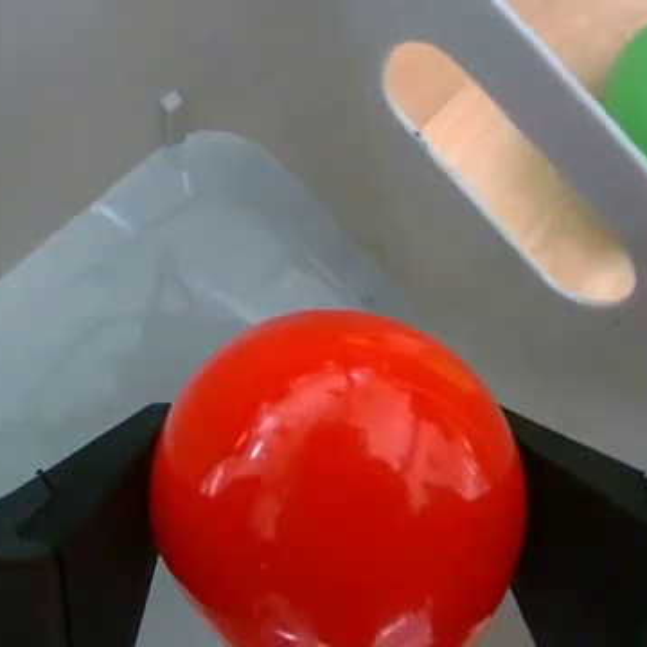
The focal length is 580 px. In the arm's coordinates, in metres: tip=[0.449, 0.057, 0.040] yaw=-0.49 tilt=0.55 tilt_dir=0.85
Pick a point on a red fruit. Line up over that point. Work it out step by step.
Red fruit: at (338, 477)
Going straight down, the gripper lands at: (318, 425)
Offset right in the picture ~ -0.007 m (measured parallel to the ground, though from here the point appears right of the landing spot)
Offset up in the picture ~ -0.007 m
Picture right, in the arm's axes = (cos(yaw), sin(yaw)) = (cos(-0.49), sin(-0.49)) = (0.882, -0.471)
Picture up, in the arm's axes = (-sin(yaw), cos(yaw)) = (0.471, 0.882)
Move = offset right * picture right + offset up * picture up = -0.007 * (0.882, -0.471) + (-0.007) * (0.471, 0.882) = (-0.009, -0.003) m
Goal = tip + move = (0.449, 0.057) + (-0.009, -0.003) = (0.440, 0.054) m
Length of the move = sqrt((-0.009)**2 + (-0.003)**2) = 0.009 m
Lined up already (within 0.02 m)? 0.009 < 0.02, so yes
